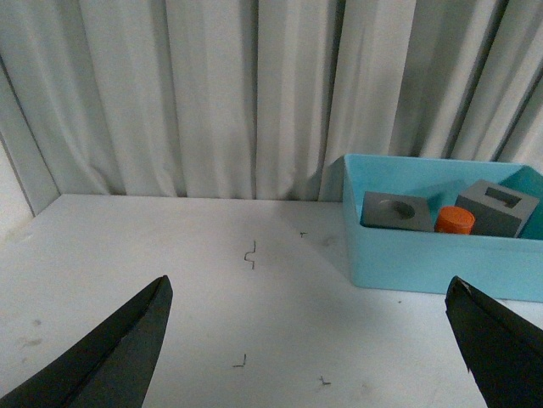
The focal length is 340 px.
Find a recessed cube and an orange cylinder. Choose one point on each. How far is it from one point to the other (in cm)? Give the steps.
Recessed cube: pixel (385, 210), depth ≈ 48.6 cm
Orange cylinder: pixel (455, 220), depth ≈ 46.1 cm
Gap in the image plane ≈ 8.8 cm
Depth gap = 48.6 - 46.1 = 2.5 cm
Total distance = √(gap in the image plane² + depth gap²) = √(8.8² + 2.5²) = 9.1 cm
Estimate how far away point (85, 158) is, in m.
0.624
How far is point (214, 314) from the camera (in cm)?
42.9
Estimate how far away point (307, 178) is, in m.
0.637
